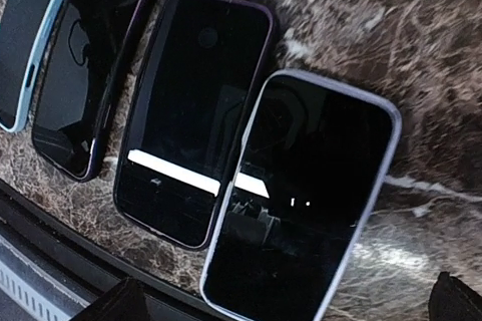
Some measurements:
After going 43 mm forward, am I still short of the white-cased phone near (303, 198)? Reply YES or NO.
YES
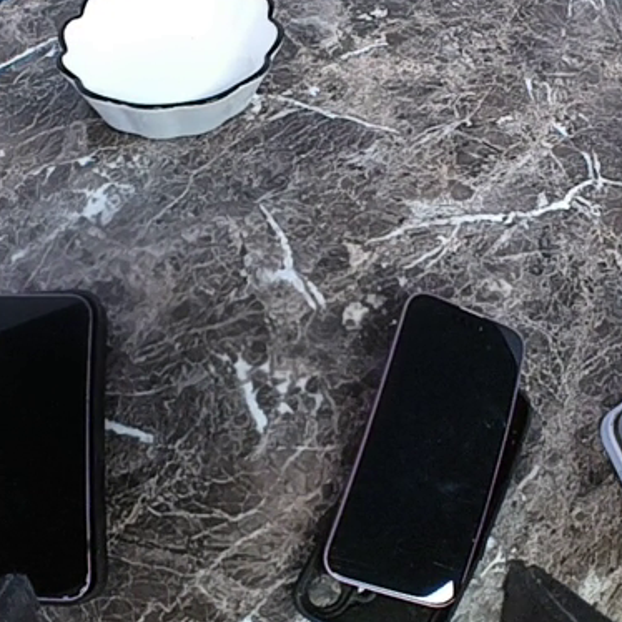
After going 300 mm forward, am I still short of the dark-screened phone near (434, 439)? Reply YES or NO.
NO
